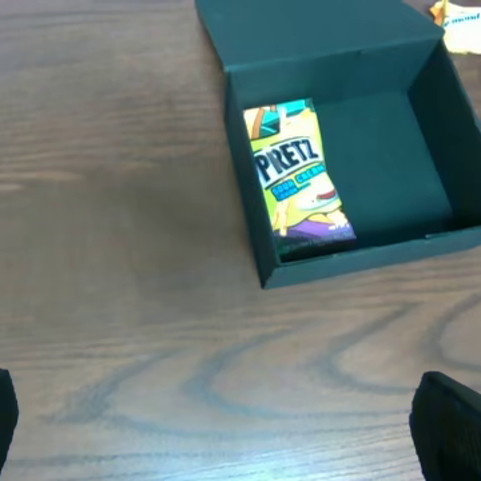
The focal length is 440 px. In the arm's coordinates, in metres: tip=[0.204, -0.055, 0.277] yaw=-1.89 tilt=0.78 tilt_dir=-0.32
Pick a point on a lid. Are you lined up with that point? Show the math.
Lid: pixel (265, 31)
Where the gripper would land if it went straight down: (209, 389)
Gap right in the image ~ 0.051 m
Gap up in the image ~ 0.321 m
Image right, in the arm's axes = (cos(yaw), sin(yaw)) = (cos(-1.89), sin(-1.89)) = (-0.314, -0.949)
Image up, in the arm's axes = (-sin(yaw), cos(yaw)) = (0.949, -0.314)
Move = gap right * image right + gap up * image up = 0.051 * (-0.314, -0.949) + 0.321 * (0.949, -0.314) = (0.289, -0.149) m
Target = tip + move = (0.204, -0.055) + (0.289, -0.149) = (0.493, -0.204) m
Distance to move = sqrt(0.289**2 + (-0.149)**2) = 0.325 m
Lined up (within 0.02 m)? 0.325 >= 0.02, so no
